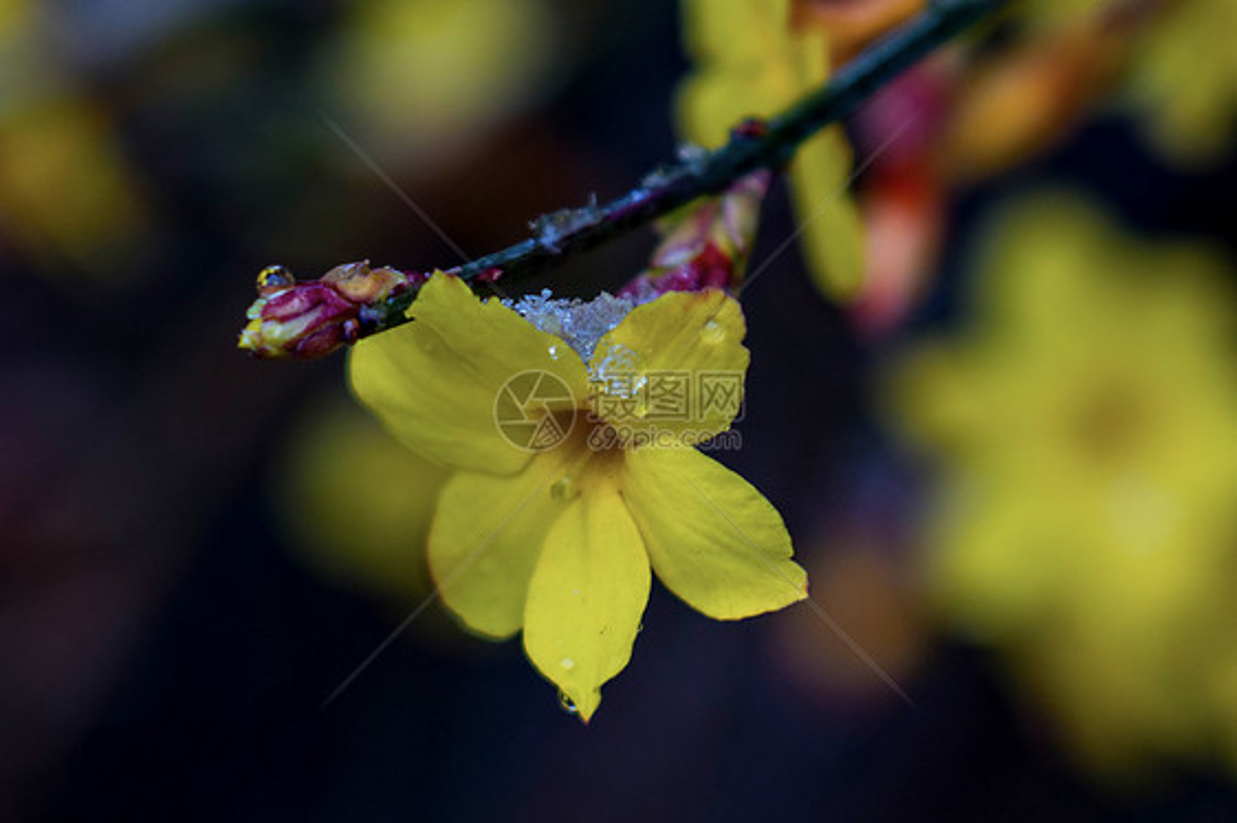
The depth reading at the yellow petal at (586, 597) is 7.4cm.
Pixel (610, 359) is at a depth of 7.1cm.
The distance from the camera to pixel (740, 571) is 7.2cm.
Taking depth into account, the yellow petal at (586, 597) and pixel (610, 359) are 1.3cm apart.
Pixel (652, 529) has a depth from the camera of 7.4cm.
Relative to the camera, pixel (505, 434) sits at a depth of 7.7cm.
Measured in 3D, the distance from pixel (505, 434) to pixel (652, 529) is 1.0cm.
